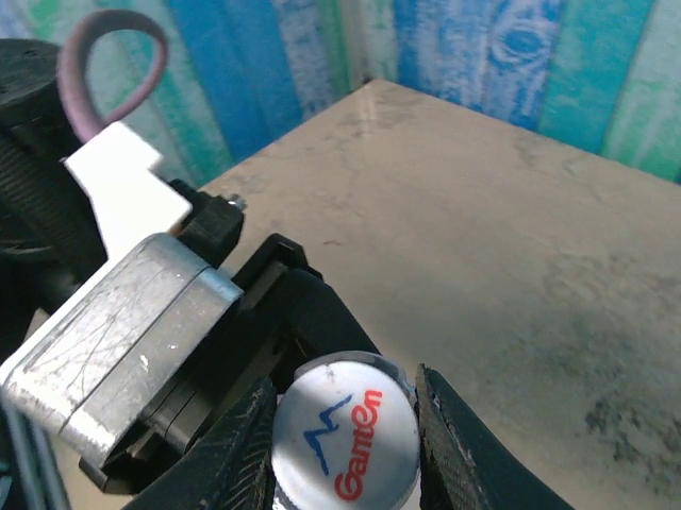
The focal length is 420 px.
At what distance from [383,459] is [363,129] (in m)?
0.654

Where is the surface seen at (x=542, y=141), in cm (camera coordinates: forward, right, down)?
(58.7, 28.5, -15.7)

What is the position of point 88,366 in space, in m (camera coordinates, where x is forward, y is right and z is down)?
(0.077, -0.047, 0.021)

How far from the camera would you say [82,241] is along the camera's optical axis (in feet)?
0.483

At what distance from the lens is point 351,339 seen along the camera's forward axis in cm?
14.1

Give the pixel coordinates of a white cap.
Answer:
[343,430]

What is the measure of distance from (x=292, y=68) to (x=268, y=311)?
69.1cm

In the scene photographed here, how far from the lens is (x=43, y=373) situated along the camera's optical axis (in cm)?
7.6

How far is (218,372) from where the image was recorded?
0.440 feet

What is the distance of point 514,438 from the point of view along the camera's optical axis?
349 mm

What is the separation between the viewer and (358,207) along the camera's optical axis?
1.861 ft

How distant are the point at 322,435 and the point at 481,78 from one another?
67.3cm

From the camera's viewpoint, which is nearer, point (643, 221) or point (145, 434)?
point (145, 434)

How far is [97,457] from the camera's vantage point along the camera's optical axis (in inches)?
2.98

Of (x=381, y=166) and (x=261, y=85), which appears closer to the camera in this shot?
(x=381, y=166)

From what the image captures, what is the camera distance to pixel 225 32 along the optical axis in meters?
0.630

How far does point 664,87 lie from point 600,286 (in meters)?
0.245

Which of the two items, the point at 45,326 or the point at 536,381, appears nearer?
the point at 45,326
